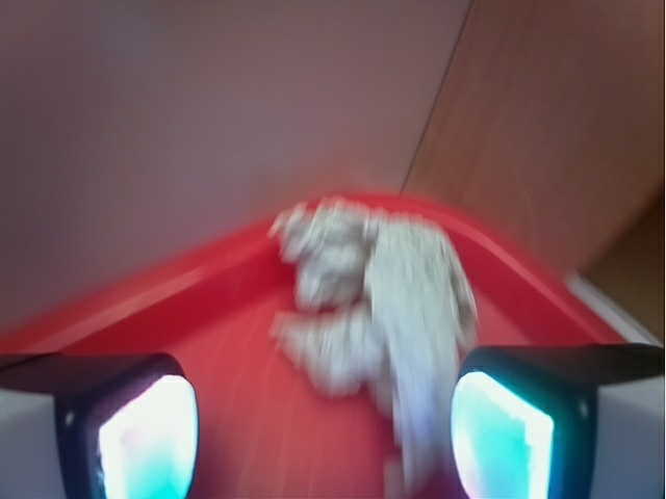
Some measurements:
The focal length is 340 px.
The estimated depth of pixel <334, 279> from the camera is 10.4 centimetres.
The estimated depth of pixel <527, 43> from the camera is 9.6 centimetres.
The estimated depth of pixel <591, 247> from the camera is 11.1 centimetres.
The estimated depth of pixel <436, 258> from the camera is 10.1 centimetres.
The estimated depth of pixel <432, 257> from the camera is 10.1 centimetres.
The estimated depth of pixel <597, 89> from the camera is 8.8 centimetres.
